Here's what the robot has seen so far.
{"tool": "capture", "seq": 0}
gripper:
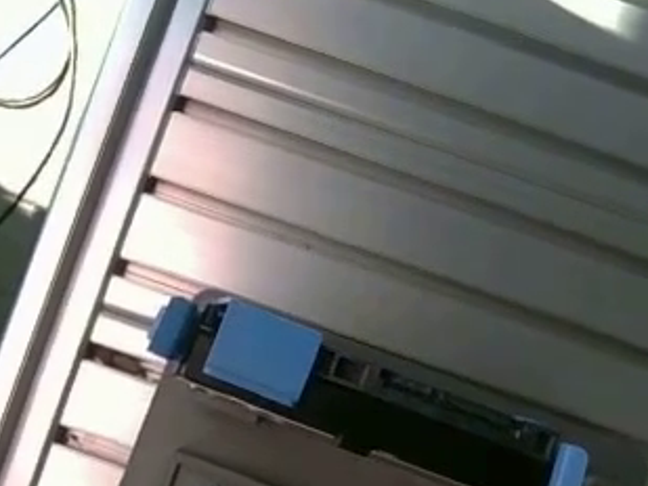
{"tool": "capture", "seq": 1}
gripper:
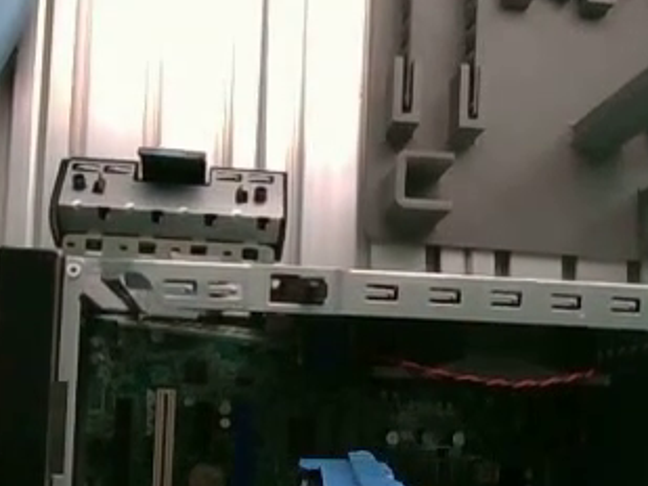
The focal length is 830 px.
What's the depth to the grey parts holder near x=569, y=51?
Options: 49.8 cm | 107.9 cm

49.8 cm

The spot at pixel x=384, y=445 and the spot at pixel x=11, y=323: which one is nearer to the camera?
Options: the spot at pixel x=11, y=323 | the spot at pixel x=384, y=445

the spot at pixel x=11, y=323

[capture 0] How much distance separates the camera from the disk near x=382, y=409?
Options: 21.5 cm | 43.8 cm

21.5 cm

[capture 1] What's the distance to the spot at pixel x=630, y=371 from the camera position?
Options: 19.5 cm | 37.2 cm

37.2 cm

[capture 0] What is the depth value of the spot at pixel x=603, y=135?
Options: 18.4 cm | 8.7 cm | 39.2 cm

39.2 cm

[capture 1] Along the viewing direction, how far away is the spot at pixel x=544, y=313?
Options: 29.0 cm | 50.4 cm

29.0 cm

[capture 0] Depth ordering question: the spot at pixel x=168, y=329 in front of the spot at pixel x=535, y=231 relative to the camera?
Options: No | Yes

Yes

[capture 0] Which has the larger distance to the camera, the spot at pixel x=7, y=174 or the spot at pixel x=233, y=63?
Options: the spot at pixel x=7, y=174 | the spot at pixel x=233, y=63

the spot at pixel x=7, y=174

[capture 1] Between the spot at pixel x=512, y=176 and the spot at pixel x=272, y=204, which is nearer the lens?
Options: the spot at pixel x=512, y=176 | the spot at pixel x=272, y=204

the spot at pixel x=272, y=204

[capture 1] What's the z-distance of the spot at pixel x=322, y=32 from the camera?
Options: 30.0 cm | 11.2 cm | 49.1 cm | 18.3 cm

49.1 cm

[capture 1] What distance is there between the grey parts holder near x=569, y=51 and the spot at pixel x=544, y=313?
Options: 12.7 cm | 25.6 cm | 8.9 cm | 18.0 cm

25.6 cm

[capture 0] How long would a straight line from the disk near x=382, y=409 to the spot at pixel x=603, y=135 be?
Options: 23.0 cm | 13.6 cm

23.0 cm

